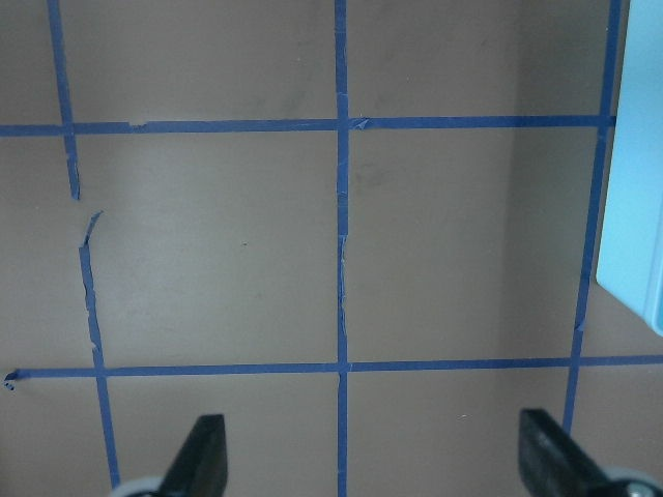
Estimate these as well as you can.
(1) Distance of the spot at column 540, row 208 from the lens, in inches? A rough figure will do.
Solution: Roughly 18 in.
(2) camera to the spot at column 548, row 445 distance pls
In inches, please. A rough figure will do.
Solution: Approximately 5 in.
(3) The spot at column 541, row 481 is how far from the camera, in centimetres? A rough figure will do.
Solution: Its depth is about 13 cm.
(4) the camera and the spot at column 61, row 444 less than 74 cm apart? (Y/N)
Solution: Y
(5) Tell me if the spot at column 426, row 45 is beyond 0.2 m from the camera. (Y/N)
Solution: Y
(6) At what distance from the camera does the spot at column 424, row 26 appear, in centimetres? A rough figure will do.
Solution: 41 cm or so.
